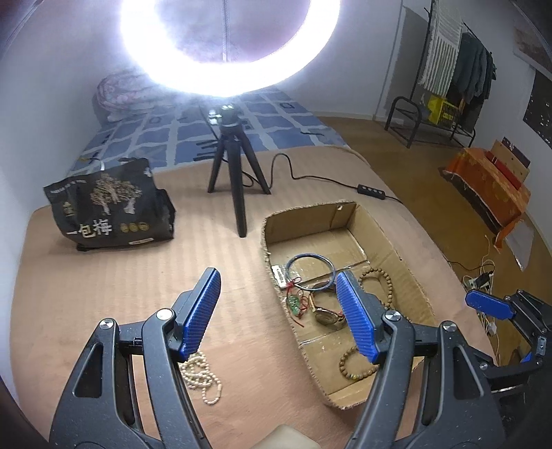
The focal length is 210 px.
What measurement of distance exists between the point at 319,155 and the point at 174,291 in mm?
469

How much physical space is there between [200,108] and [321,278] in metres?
0.85

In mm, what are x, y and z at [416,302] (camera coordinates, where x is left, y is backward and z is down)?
(-193, -230, 117)

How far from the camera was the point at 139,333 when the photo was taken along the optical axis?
0.06 metres

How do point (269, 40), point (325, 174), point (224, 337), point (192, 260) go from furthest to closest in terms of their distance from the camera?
1. point (325, 174)
2. point (192, 260)
3. point (224, 337)
4. point (269, 40)

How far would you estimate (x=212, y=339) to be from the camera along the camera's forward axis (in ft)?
0.75

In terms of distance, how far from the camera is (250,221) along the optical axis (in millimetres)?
375

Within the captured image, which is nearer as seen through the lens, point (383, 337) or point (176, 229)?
point (383, 337)

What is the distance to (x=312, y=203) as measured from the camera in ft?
1.38

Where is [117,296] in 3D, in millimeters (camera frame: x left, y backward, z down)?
(246, -243, 121)

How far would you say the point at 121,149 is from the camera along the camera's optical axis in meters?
0.55

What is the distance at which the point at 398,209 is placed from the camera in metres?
0.43

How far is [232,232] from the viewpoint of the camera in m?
0.35

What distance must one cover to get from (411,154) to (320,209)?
1.58 metres

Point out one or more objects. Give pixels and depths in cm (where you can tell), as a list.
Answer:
- black snack bag (107, 207): 25.6 cm
- black tripod (237, 193): 32.6 cm
- pearl strand (203, 376)

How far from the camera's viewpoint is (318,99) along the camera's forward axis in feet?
5.13

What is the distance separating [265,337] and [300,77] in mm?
1684

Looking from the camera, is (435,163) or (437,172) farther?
(435,163)
